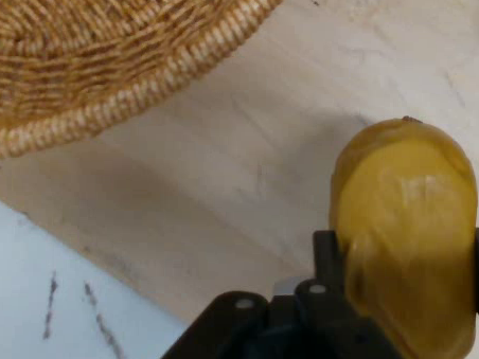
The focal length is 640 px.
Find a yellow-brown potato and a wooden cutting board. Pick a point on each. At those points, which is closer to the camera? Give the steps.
Yellow-brown potato: at (404, 185), depth: about 18.4 cm
Wooden cutting board: at (197, 199), depth: about 26.5 cm
Comparison: 18.4 < 26.5
Answer: yellow-brown potato
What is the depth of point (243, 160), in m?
0.264
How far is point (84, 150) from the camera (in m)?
0.268
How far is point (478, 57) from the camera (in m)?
0.260
